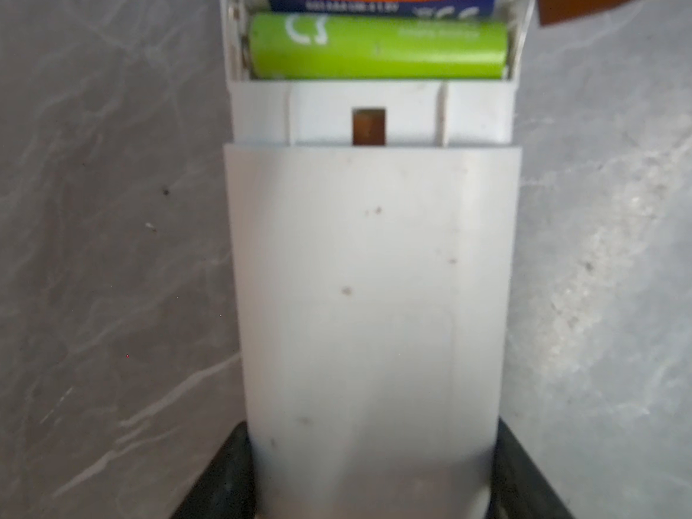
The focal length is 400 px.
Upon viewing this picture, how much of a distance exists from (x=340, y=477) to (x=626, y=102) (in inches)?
3.54

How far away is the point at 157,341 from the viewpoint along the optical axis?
112mm

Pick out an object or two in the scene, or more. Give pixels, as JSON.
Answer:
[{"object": "white remote control", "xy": [371, 299]}]

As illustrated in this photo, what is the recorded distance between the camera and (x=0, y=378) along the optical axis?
0.425 ft

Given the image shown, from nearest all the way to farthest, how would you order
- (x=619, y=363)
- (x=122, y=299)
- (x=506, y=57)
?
(x=506, y=57) < (x=619, y=363) < (x=122, y=299)

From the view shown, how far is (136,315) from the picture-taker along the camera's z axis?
111 mm

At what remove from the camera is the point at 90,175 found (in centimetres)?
10.1

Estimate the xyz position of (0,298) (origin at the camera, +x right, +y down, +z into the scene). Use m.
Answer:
(-0.097, 0.009, 0.120)

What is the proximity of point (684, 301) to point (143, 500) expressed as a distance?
154 mm

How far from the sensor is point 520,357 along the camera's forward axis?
9.1 cm

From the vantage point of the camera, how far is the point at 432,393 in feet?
0.259

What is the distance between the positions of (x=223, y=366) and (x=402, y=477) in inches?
2.08

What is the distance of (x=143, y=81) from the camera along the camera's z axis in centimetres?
9.0

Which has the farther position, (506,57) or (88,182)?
(88,182)

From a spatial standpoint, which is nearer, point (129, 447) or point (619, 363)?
point (619, 363)

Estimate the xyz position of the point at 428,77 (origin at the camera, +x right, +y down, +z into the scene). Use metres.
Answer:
(0.014, -0.029, 0.065)

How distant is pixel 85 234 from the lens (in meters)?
0.107

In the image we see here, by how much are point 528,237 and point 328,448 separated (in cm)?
5.8
